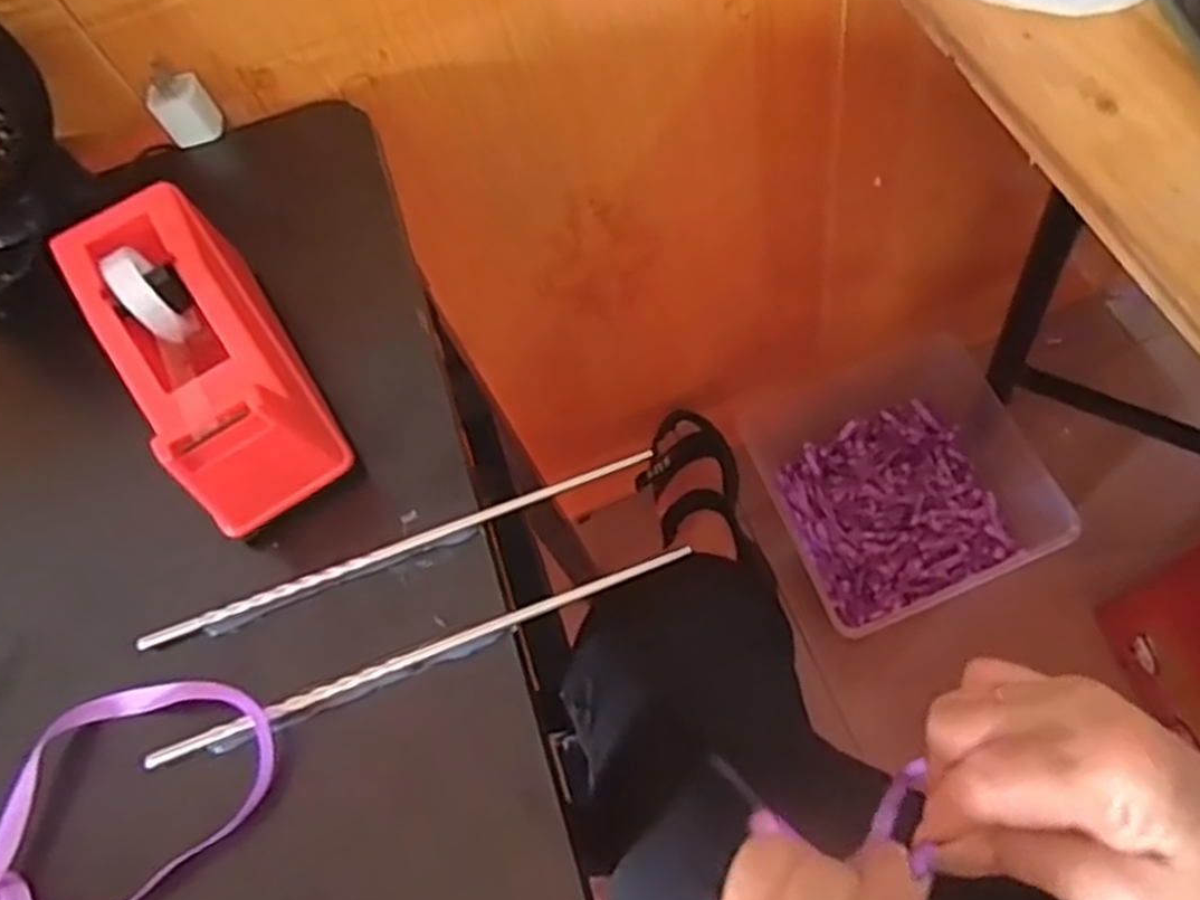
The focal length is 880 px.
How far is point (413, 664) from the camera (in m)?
0.352
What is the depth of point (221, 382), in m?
0.366
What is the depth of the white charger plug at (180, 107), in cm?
50.5
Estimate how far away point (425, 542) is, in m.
0.376
